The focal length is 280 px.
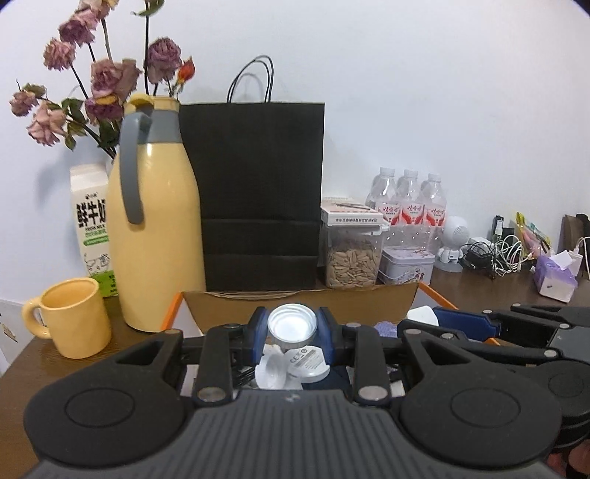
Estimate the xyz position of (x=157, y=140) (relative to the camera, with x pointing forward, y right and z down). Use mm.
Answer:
(291, -166, -129)

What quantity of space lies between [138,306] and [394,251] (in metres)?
0.458

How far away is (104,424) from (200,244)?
34.4 centimetres

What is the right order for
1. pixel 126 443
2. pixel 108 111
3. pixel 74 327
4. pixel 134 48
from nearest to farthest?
1. pixel 126 443
2. pixel 74 327
3. pixel 108 111
4. pixel 134 48

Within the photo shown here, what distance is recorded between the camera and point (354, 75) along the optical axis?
1.633ft

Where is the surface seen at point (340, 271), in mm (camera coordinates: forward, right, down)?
(486, 85, 46)

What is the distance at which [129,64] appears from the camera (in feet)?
0.907

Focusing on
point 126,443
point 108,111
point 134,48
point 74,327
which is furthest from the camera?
point 134,48

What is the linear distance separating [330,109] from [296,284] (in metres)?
0.359

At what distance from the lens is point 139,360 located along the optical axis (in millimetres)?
78

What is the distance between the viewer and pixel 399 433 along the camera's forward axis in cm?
4.5

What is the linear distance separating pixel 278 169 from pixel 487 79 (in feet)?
2.176

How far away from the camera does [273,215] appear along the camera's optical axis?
457 millimetres

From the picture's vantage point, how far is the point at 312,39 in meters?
0.462

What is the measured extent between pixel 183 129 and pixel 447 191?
61.0 centimetres

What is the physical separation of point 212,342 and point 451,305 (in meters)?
0.304

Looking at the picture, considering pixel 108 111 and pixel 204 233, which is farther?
pixel 204 233

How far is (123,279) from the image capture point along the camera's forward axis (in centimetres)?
31.0

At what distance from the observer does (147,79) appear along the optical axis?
1.016 feet

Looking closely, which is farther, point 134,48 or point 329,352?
point 134,48

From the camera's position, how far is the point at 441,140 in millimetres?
562

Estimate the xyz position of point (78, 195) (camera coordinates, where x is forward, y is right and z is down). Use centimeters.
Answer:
(33.4, -34.0, -8.0)

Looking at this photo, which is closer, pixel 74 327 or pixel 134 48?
pixel 74 327
